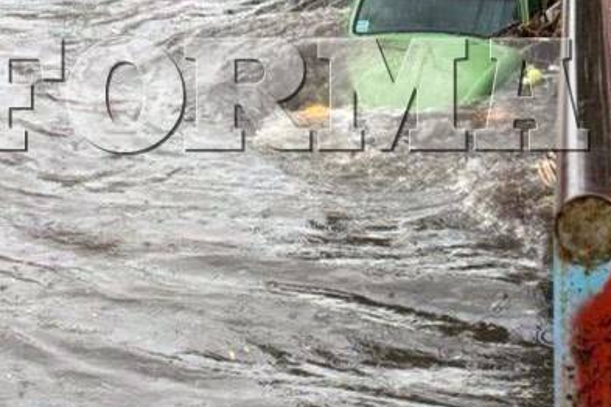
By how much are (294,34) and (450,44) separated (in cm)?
329

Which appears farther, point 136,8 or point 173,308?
point 136,8

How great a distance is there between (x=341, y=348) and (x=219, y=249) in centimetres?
131

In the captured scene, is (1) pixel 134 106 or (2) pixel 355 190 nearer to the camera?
(2) pixel 355 190

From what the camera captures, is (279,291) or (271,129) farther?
(271,129)

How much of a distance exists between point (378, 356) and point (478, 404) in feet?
1.88

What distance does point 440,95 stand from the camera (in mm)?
8389

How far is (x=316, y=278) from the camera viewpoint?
621 cm

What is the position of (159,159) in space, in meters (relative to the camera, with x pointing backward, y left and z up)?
(-8.13, 0.93, 0.28)

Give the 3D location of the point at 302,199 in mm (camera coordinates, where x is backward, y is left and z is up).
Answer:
(-7338, 21, 24)

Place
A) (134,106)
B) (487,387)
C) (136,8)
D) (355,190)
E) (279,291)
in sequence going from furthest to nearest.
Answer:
(136,8)
(134,106)
(355,190)
(279,291)
(487,387)

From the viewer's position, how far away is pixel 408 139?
322 inches

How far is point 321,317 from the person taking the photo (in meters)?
5.78

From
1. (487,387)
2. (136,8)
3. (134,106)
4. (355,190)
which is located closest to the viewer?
(487,387)

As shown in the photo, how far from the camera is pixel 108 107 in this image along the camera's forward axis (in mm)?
9381

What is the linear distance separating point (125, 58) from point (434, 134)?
373 centimetres

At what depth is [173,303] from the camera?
5929 millimetres

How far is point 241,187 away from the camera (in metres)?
7.56

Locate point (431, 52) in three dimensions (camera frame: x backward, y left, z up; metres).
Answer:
(-8.75, -0.85, 1.03)

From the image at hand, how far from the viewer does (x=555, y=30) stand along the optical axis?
8.79m

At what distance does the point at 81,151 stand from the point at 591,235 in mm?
6616

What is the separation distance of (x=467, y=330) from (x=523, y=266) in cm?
77

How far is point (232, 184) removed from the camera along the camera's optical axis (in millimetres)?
7627
